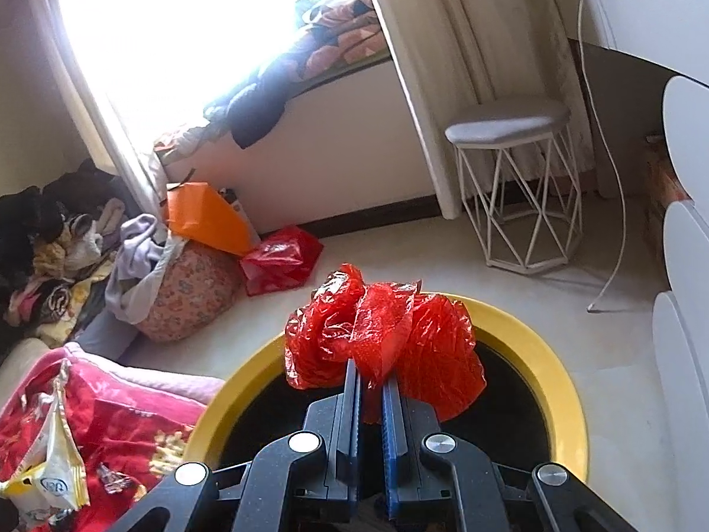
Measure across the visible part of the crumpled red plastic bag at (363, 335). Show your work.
Actual span ≈ 7.7 cm
Endpoints: (289, 319), (480, 362)
Apparent span = √((480 − 289)² + (362 − 319)²) = 196 px
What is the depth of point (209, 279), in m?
1.449
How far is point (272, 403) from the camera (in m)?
0.287
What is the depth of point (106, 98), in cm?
129.1
